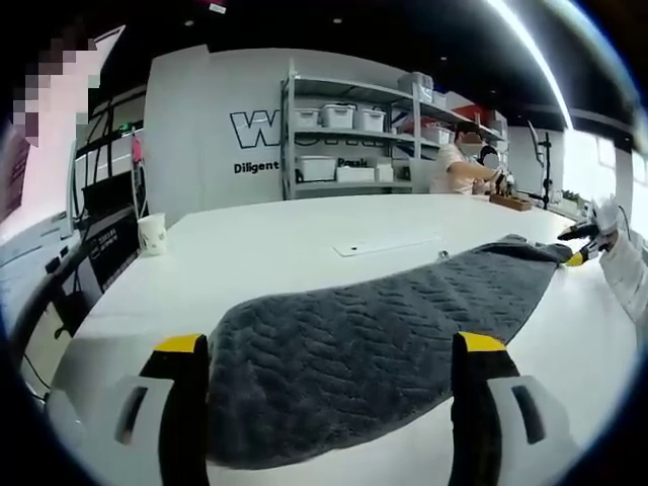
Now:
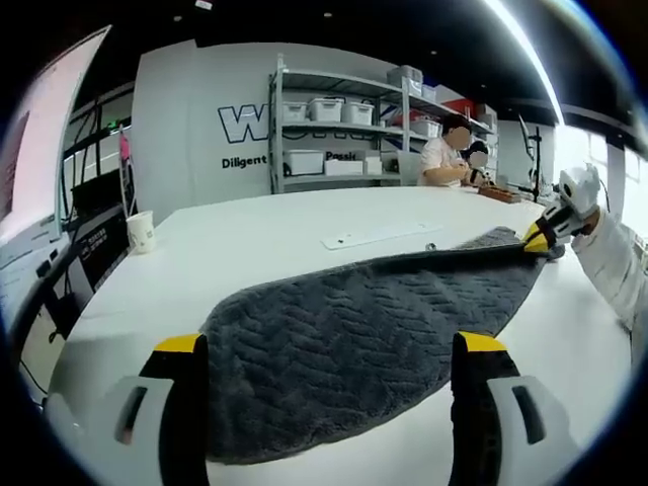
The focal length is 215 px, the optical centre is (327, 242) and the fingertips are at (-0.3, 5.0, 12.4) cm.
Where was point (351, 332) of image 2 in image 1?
[366, 339]
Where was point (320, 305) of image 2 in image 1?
[334, 312]
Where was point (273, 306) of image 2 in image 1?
[287, 312]
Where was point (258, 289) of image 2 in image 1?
[273, 295]
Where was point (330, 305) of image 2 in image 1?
[345, 312]
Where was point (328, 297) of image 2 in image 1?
[342, 304]
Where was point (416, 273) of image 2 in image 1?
[430, 281]
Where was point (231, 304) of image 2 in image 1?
[244, 309]
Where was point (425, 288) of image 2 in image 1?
[438, 296]
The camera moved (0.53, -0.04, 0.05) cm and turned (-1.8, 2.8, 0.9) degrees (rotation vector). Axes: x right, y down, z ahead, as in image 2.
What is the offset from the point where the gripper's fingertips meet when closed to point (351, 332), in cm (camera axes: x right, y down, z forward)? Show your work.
Same point in image 1: (366, 339)
Lens distortion: small
Without the rotation = (366, 339) rotated by (1.8, -2.8, -0.9) degrees = (356, 330)
Parallax in x = 356 - 351 = 5 px, too small to triangulate
Estimated depth ≈ 17.8 cm
Right of the camera ≈ 2.1 cm
Down from the camera ≈ 8.1 cm
From the fingertips = (right, down, depth) - fingertips = (2.1, 8.1, 17.8) - (-0.3, 5.0, 12.4) = (2.4, 3.1, 5.4) cm
If I closed now, would that point be between the fingertips? no
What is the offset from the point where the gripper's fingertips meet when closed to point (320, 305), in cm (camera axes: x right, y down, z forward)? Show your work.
Same point in image 1: (334, 312)
Lens distortion: small
Without the rotation = (334, 312) rotated by (1.8, -2.8, -0.9) degrees = (325, 305)
Parallax in x = 325 - 320 = 5 px, too small to triangulate
Estimated depth ≈ 20.9 cm
Right of the camera ≈ -0.7 cm
Down from the camera ≈ 6.4 cm
From the fingertips = (right, down, depth) - fingertips = (-0.7, 6.4, 20.9) - (-0.3, 5.0, 12.4) = (-0.4, 1.4, 8.5) cm
If I closed now, would that point be between the fingertips? no
